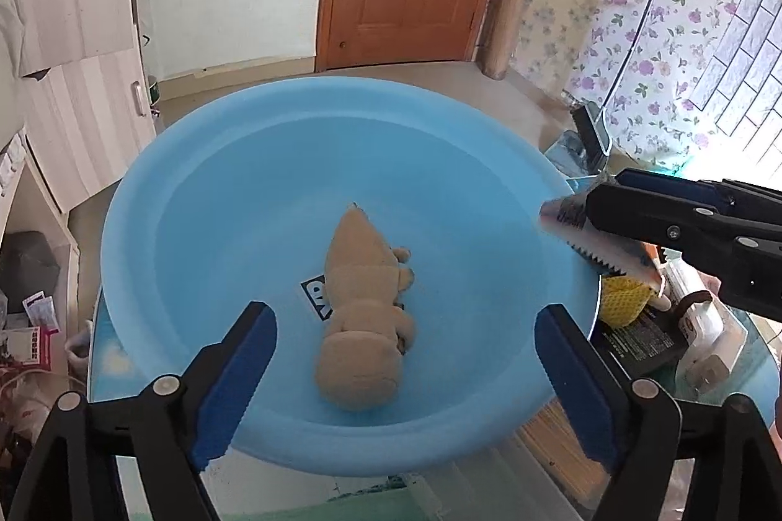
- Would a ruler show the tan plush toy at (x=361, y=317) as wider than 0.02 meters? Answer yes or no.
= yes
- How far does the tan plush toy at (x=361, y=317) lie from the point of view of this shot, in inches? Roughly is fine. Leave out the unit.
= 7
